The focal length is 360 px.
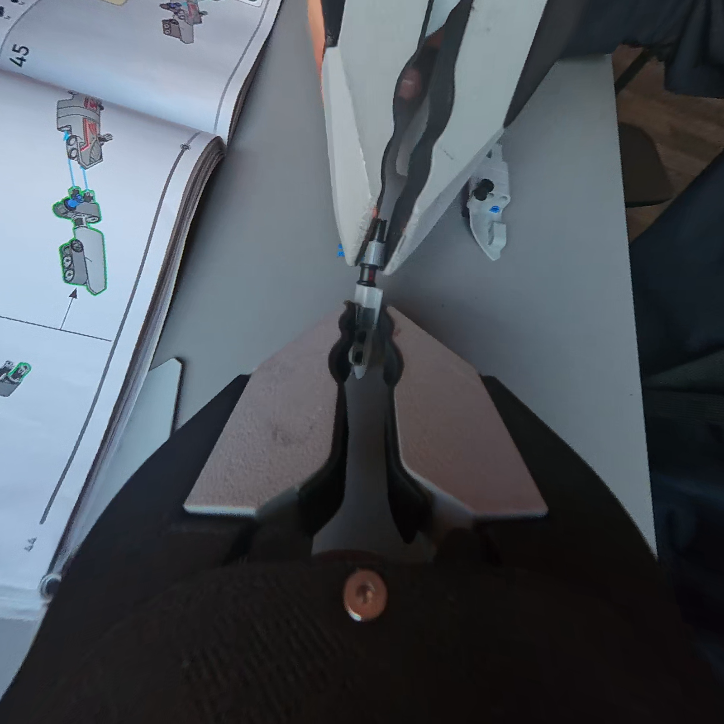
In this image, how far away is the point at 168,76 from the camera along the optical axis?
169 mm

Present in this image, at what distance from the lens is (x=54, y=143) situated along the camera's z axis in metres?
0.135

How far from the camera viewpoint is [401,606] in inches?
2.00

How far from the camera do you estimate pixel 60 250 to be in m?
0.135

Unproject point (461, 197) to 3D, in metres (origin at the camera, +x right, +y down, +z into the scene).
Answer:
(0.057, -0.094, 0.199)

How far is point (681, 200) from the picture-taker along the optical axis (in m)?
0.229

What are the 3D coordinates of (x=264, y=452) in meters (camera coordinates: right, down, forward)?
(-0.020, 0.018, 0.077)

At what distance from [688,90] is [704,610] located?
1.203 ft

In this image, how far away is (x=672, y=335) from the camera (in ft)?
0.726

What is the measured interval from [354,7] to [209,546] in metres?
0.139

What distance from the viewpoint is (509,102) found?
117 mm

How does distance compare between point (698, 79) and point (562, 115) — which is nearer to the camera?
point (562, 115)

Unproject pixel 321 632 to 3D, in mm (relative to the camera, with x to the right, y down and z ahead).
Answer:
(-5, 34, 49)

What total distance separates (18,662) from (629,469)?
0.246 metres

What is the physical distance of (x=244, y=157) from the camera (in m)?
0.177

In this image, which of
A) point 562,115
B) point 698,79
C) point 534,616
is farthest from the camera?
point 698,79

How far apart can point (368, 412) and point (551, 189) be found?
0.180 meters

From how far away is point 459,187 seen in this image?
0.418 feet

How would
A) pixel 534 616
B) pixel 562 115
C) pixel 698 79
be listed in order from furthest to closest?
pixel 698 79 → pixel 562 115 → pixel 534 616

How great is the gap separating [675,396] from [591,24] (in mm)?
244

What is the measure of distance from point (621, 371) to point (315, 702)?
21.0 centimetres

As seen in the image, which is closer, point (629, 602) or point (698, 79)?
point (629, 602)

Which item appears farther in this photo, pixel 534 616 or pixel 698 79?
pixel 698 79
